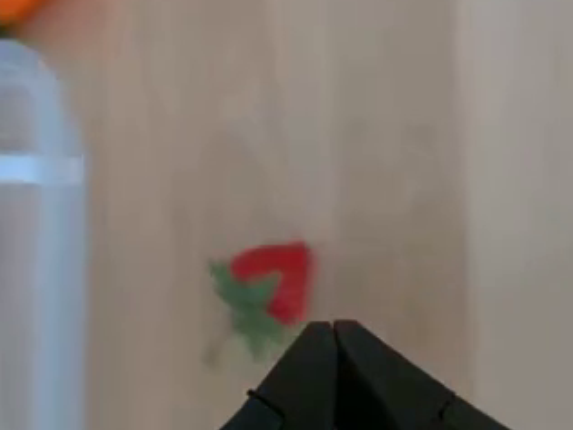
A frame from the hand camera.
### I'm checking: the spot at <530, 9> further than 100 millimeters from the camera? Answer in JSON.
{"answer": true}

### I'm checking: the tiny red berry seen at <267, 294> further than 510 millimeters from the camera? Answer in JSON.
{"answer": false}

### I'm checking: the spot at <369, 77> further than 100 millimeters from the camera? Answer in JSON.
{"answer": true}

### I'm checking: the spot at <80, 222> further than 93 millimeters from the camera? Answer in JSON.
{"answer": true}

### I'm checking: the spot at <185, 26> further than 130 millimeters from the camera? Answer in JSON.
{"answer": true}

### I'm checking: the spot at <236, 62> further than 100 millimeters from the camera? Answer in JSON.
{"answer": true}

